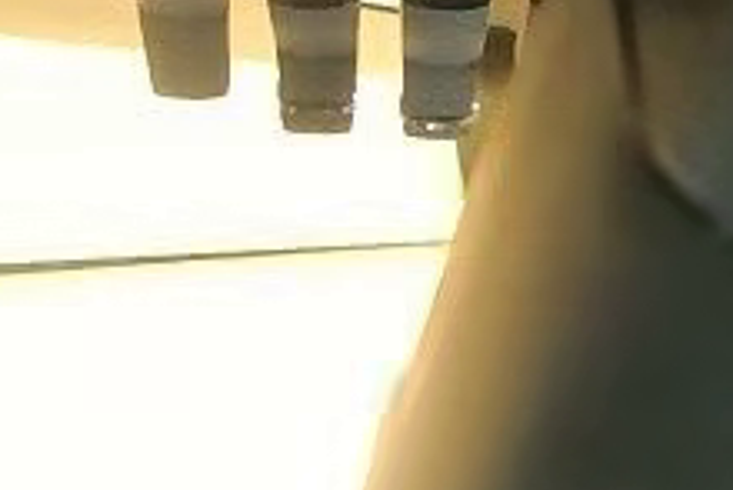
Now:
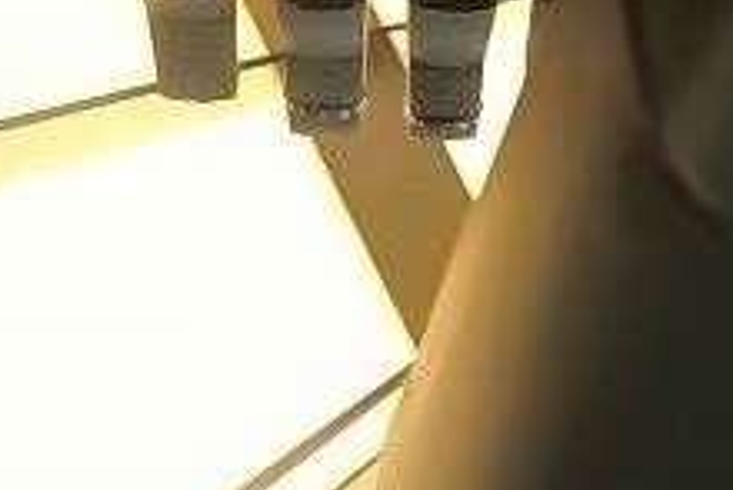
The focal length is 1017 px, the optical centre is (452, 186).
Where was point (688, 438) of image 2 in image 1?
on the gripper
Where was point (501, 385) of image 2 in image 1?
on the gripper
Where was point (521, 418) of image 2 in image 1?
on the gripper
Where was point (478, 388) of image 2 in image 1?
on the gripper
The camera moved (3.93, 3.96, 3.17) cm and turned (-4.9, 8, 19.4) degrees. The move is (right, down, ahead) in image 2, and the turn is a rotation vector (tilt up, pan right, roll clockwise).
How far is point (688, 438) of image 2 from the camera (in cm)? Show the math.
Match in image 1: it moves with the camera, so can't triangulate
Depth by eye ≈ 6.0 cm
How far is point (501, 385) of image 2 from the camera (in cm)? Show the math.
Match in image 1: it moves with the camera, so can't triangulate
Depth by eye ≈ 6.5 cm
